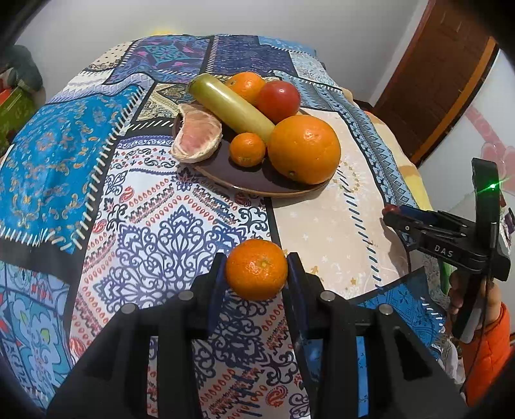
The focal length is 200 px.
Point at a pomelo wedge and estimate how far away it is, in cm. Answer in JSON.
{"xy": [198, 135], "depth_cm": 16.2}
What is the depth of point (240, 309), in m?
0.128
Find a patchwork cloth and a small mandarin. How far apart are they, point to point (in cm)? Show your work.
Patchwork cloth: pixel (154, 226), depth ≈ 14.7 cm
Small mandarin: pixel (257, 269), depth ≈ 10.1 cm
Offset in the image plane ≈ 8.6 cm
Depth offset = 14.7 − 10.1 = 4.6 cm
Straight-line distance = √(offset in the image plane² + depth offset²) = √(8.6² + 4.6²) = 9.8 cm
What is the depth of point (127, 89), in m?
0.209
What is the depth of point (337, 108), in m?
0.329
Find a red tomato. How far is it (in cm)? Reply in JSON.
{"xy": [278, 101], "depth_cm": 18.2}
